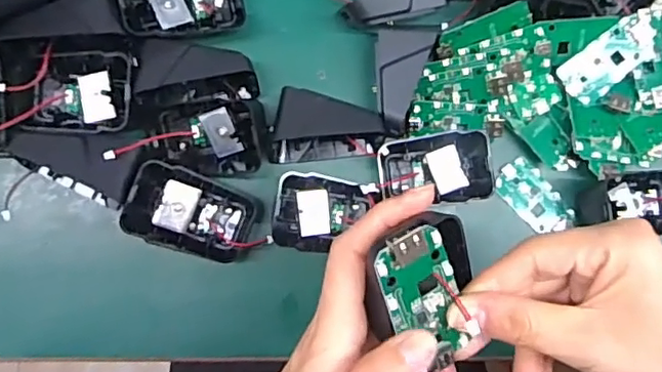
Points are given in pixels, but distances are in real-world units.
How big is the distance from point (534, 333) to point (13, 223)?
12.30 inches

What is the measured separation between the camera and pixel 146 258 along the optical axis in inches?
14.75

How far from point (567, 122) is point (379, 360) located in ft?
0.803

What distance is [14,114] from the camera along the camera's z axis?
36.1 centimetres

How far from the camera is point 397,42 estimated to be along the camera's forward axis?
0.360 m

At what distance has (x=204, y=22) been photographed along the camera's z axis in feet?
1.243

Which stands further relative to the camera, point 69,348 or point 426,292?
point 69,348

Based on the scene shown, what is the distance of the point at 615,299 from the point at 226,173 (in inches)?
9.00

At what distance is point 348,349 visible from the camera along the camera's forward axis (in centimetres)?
23.0

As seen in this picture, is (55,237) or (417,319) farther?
(55,237)

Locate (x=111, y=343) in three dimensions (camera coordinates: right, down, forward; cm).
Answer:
(-12.8, 9.3, 36.3)

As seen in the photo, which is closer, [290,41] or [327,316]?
[327,316]

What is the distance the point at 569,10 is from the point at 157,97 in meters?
0.269

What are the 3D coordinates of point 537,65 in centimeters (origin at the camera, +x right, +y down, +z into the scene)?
(13.6, -7.9, 37.6)

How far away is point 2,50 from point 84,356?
0.180m

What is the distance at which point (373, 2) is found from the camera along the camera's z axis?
0.357 m

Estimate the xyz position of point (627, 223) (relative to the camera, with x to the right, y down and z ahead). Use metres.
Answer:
(0.117, 0.015, 0.222)

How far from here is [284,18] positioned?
38.8cm

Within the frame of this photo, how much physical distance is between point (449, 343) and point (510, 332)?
0.027 meters

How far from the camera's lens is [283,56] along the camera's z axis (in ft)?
1.272

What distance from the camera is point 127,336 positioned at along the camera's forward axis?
365 mm
